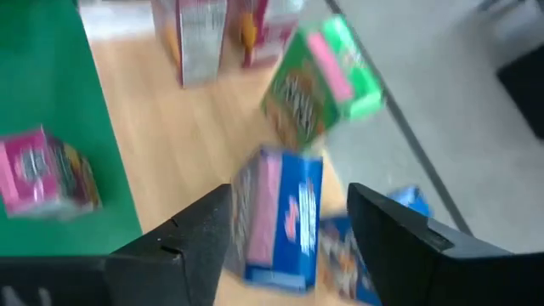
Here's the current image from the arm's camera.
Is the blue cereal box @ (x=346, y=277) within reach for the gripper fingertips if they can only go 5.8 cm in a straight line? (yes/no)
No.
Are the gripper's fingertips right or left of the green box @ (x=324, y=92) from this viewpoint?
Left.
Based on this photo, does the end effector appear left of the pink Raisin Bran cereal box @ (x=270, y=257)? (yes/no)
No.
